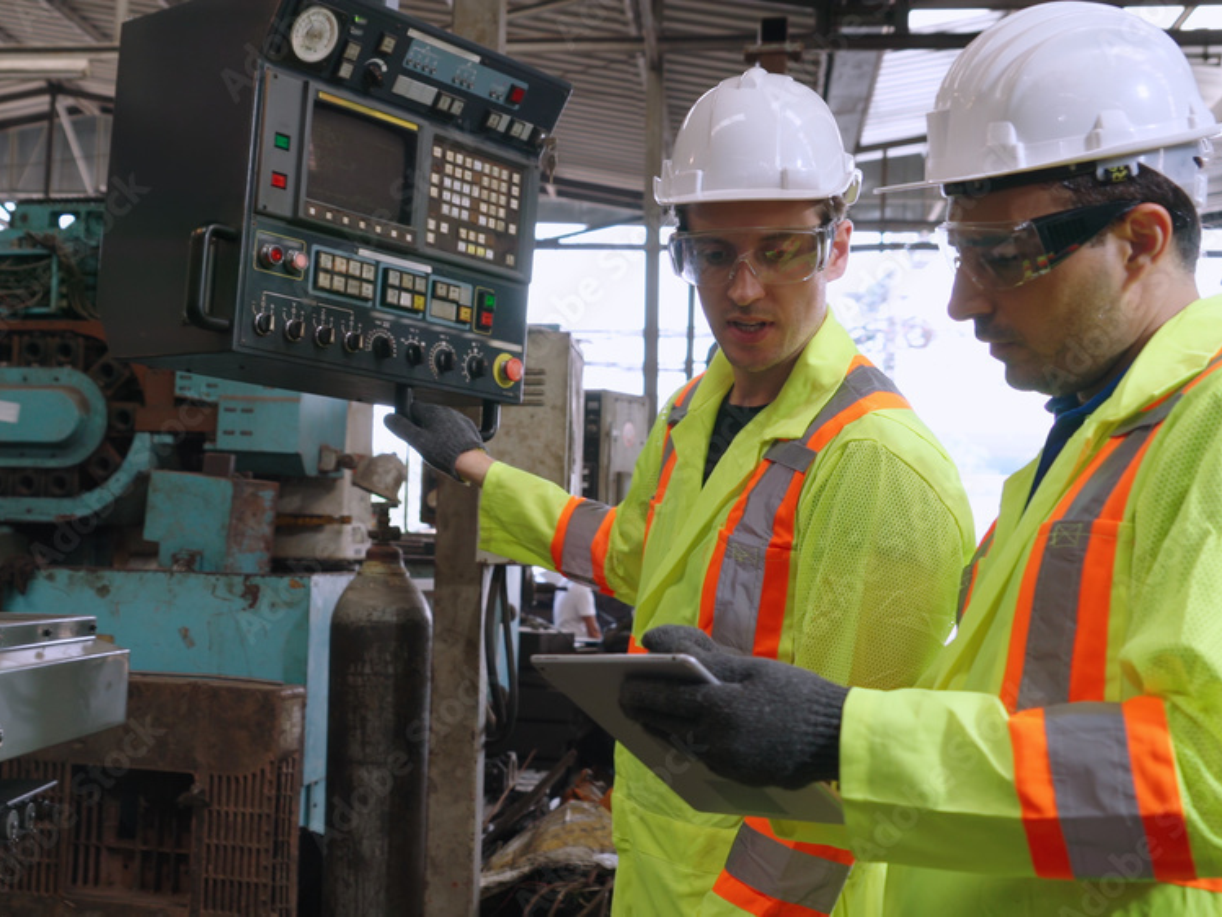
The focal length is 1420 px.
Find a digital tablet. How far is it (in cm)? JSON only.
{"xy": [668, 757], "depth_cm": 116.4}
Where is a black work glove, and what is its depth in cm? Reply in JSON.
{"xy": [741, 713], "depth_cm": 108.6}
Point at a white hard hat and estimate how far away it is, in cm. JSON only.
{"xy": [757, 146], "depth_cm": 169.6}
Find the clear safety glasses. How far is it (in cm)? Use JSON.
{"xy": [1025, 243], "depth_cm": 121.4}
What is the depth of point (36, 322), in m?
3.172
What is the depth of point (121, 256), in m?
1.675
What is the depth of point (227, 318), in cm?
155.0
